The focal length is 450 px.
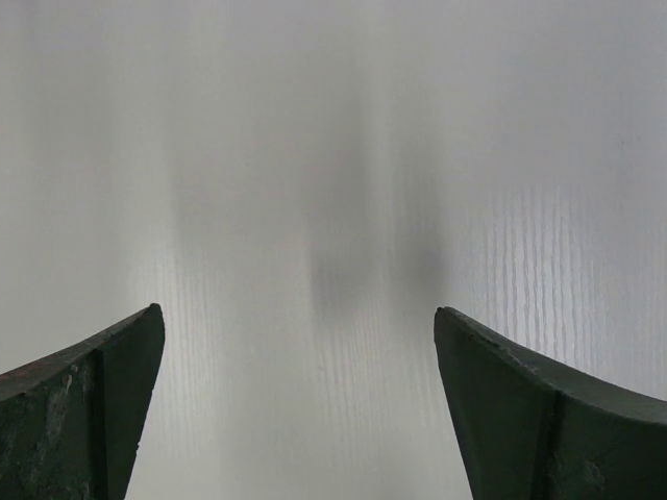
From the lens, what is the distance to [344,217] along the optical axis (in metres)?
0.256

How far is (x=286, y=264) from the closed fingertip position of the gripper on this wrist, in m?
0.117

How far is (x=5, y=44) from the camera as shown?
0.983ft

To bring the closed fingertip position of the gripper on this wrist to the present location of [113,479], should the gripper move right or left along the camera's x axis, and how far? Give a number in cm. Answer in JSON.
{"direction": "left", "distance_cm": 4.2}

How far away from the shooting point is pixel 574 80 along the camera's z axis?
23.1 cm

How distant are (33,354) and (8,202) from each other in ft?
0.356

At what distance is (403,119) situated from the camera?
0.248 meters

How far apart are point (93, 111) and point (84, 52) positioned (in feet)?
0.131

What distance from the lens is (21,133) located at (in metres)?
0.299

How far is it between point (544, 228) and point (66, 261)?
0.296m

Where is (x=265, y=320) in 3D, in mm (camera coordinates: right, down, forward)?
(-41, 42, 267)

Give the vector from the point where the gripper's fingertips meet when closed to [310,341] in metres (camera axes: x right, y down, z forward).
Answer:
(-0.002, 0.032, 0.114)

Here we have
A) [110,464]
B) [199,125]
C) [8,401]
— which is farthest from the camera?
[199,125]

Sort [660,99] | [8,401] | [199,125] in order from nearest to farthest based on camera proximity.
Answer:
[8,401] → [660,99] → [199,125]

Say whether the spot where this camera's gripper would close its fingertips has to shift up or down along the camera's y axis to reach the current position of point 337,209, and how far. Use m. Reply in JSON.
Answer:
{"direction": "up", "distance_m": 0.044}

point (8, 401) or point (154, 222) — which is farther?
point (154, 222)

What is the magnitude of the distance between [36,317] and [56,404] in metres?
0.271

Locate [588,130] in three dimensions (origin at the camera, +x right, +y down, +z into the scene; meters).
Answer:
(0.127, -0.060, 0.230)

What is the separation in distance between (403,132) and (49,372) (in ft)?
0.682

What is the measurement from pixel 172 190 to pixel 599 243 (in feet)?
0.790

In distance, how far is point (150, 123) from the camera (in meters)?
0.279

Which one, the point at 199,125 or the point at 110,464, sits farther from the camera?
the point at 199,125

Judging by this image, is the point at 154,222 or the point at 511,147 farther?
the point at 154,222

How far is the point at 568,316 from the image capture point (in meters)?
0.234

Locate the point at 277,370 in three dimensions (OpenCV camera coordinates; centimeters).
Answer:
(-3.4, 7.2, 26.7)

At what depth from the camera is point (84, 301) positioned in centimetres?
29.3

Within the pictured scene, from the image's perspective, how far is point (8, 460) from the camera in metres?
0.067
